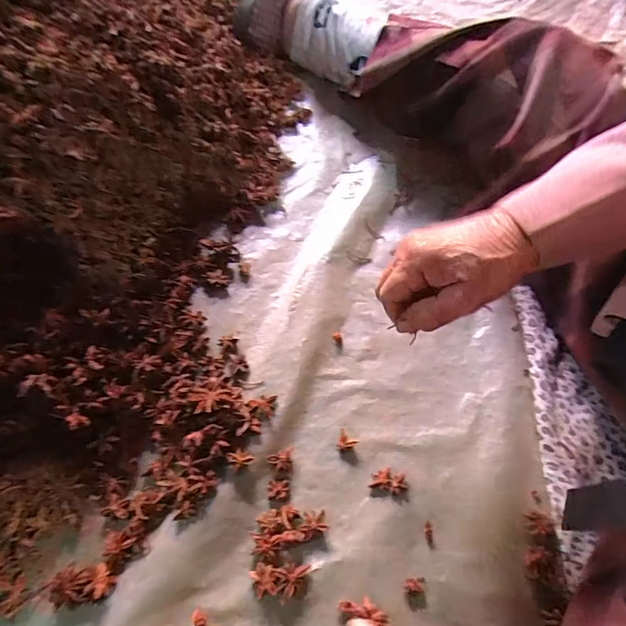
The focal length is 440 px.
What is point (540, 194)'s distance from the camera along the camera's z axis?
1.029ft

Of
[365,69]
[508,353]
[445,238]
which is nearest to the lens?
[445,238]

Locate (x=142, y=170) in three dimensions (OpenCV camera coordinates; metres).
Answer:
(-0.183, -0.153, 0.478)

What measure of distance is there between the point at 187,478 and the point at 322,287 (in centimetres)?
22.7

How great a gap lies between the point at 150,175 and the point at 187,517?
1.138 feet

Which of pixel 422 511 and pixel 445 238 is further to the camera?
pixel 422 511

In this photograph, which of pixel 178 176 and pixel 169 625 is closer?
pixel 169 625

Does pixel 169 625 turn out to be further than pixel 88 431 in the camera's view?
No

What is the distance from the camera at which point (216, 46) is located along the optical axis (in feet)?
1.939

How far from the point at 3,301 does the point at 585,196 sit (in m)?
0.443

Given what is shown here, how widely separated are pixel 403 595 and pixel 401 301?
0.235 m

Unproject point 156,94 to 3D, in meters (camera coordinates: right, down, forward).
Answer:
(-0.170, -0.238, 0.483)

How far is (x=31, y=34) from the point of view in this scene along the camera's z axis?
1.318 ft

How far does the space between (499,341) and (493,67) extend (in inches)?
11.28

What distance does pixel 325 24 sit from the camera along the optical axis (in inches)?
23.76

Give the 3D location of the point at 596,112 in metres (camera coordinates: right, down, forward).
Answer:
(0.261, -0.185, 0.410)

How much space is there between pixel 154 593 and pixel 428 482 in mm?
238

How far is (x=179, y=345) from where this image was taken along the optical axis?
0.427m

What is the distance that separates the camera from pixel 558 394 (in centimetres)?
43.5

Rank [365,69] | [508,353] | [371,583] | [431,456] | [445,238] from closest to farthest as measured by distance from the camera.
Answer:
[445,238] < [371,583] < [431,456] < [508,353] < [365,69]

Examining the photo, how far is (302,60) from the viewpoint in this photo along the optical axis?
0.640 m

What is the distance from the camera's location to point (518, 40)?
1.516 feet

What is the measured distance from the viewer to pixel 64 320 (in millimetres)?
390
